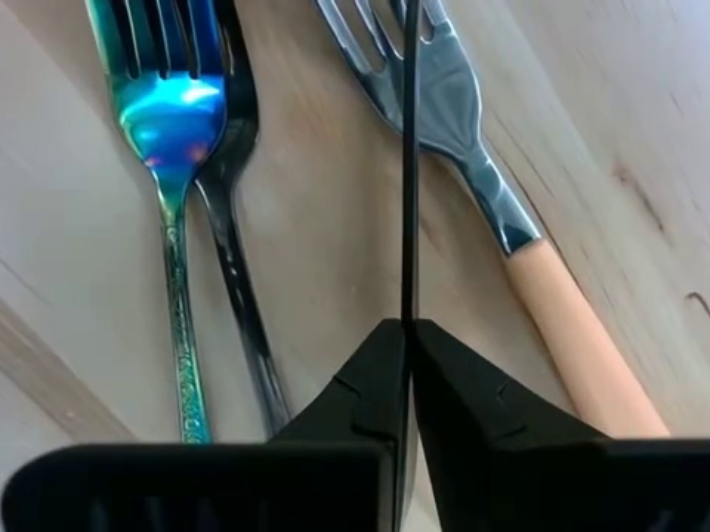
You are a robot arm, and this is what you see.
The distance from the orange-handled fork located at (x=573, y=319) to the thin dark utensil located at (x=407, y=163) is 0.058 m.
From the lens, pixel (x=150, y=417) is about 0.117 m away.
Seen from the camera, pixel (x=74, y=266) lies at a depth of 0.107 m.
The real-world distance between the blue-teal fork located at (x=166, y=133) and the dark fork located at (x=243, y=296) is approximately 0.038 m.
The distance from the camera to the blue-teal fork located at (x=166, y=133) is 0.099 m.
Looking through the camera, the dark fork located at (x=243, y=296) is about 0.111 m away.
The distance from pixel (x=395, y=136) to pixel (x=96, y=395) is 0.092 m.
